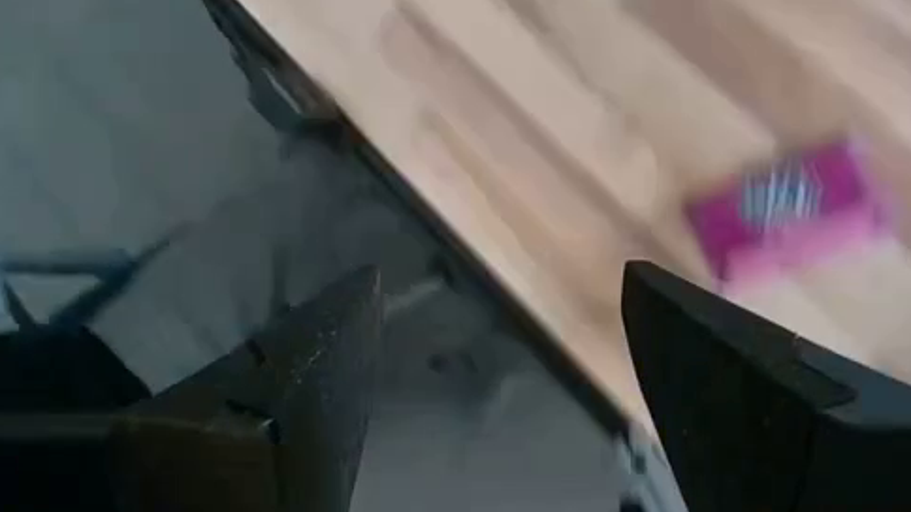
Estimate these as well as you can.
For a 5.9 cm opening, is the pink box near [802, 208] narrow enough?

Yes.

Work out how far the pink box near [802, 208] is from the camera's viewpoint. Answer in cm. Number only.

24.5

